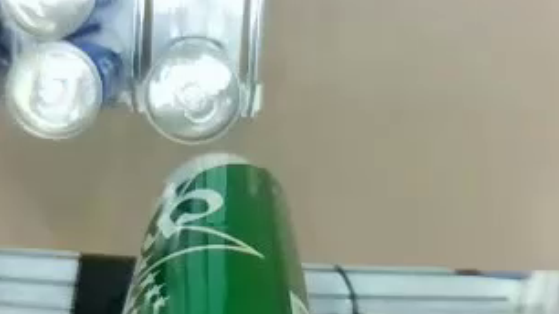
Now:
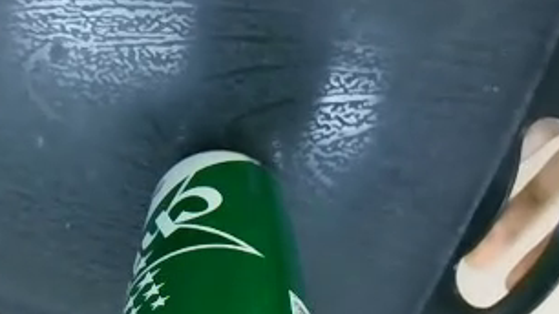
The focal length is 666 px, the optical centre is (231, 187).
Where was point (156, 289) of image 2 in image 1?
on the gripper
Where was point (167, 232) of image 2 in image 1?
on the gripper
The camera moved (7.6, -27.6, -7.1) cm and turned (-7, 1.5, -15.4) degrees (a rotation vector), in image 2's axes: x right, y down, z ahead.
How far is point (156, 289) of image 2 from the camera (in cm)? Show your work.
Same point in image 1: it moves with the camera, so can't triangulate
Depth by eye ≈ 14.3 cm
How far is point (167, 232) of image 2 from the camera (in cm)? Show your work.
Same point in image 1: it moves with the camera, so can't triangulate
Depth by eye ≈ 17.1 cm
